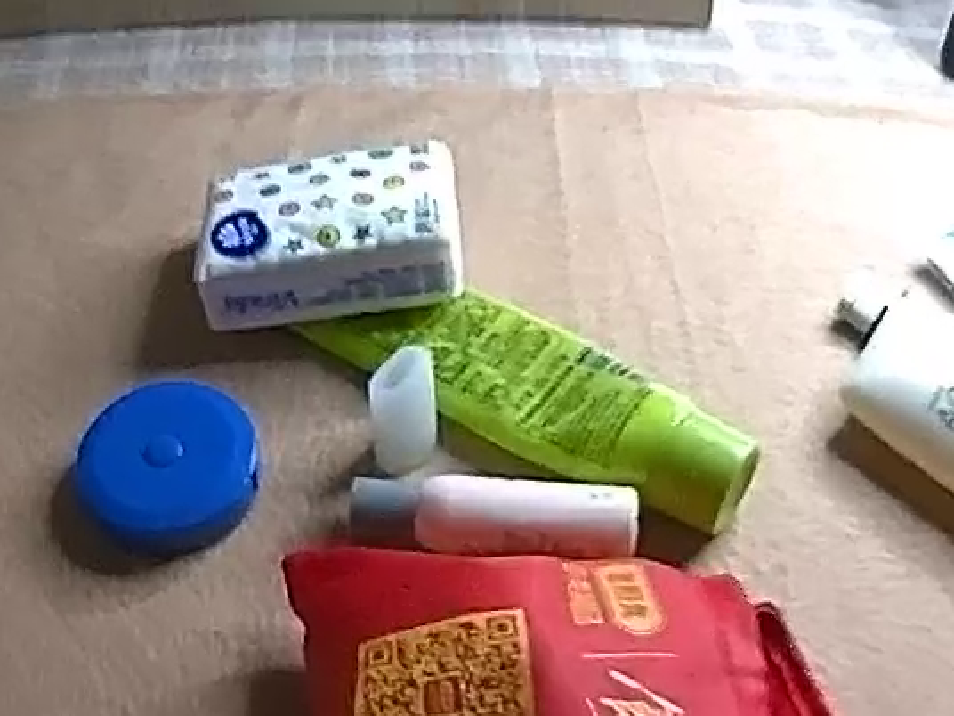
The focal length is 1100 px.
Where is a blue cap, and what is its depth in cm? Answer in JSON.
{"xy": [166, 467], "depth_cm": 28.7}
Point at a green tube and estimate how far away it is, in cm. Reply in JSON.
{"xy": [533, 387], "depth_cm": 30.4}
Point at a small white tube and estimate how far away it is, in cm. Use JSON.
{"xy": [403, 396], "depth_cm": 28.6}
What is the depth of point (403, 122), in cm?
39.6
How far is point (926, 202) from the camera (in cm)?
37.1
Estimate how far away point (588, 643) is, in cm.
22.1
